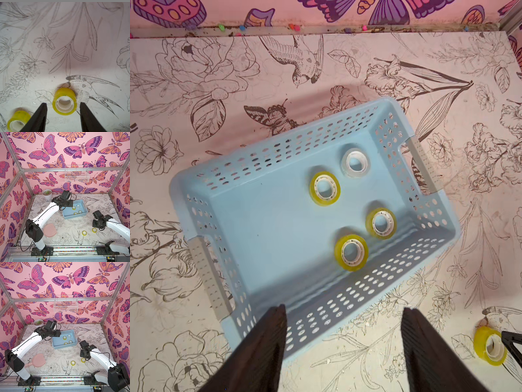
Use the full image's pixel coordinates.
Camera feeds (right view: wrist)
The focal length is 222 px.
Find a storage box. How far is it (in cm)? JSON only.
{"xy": [262, 219], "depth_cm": 31.3}
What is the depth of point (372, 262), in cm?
33.9
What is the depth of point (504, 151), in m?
0.453
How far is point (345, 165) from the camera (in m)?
0.342
